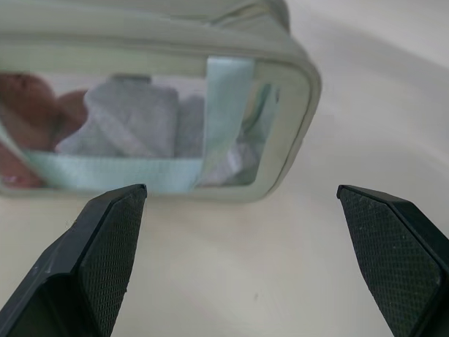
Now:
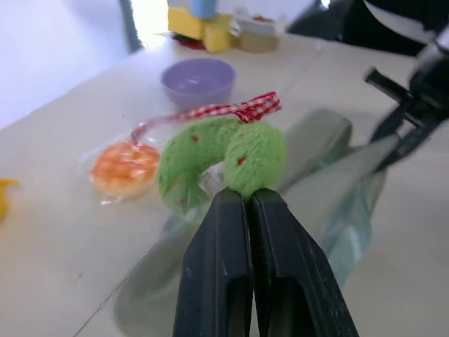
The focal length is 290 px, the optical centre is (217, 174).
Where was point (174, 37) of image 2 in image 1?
out of view
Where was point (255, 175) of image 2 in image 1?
moved
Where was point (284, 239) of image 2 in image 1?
on the gripper
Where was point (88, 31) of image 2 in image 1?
out of view
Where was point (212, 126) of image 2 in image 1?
moved
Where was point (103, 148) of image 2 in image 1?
out of view
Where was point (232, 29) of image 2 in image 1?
out of view
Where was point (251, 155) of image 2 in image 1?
moved
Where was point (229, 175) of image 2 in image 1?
moved
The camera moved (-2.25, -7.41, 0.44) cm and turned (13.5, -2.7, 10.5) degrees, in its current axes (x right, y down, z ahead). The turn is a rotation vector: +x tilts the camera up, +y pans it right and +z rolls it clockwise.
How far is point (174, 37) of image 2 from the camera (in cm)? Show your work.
In image 1: out of view, so can't triangulate
Estimated depth ~ 70.6 cm
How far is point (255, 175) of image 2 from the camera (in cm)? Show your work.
In image 1: it moved, so can't triangulate
Estimated depth ~ 9.2 cm
